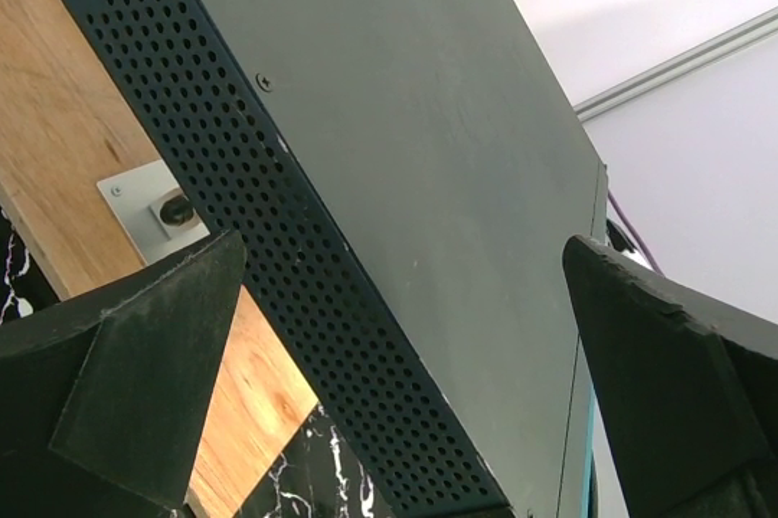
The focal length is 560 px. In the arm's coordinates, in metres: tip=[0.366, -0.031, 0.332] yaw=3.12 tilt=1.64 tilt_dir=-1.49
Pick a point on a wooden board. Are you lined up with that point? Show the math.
Wooden board: pixel (39, 115)
Spot straight below the gripper: (343, 278)
Offset right in the picture ≈ -0.057 m
Offset up in the picture ≈ 0.242 m
Picture right, in the arm's axes = (cos(yaw), sin(yaw)) = (cos(3.12), sin(3.12)) = (-1.000, 0.022)
Picture up, in the arm's axes = (-sin(yaw), cos(yaw)) = (-0.022, -1.000)
Move = offset right × picture right + offset up × picture up = -0.057 × (-1.000, 0.022) + 0.242 × (-0.022, -1.000) = (0.052, -0.243) m
Target = tip + move = (0.366, -0.031) + (0.052, -0.243) = (0.418, -0.274) m
Distance to move = √(0.052² + (-0.243)²) = 0.249 m
Lined up (within 0.02 m)? 0.249 ≥ 0.02, so no
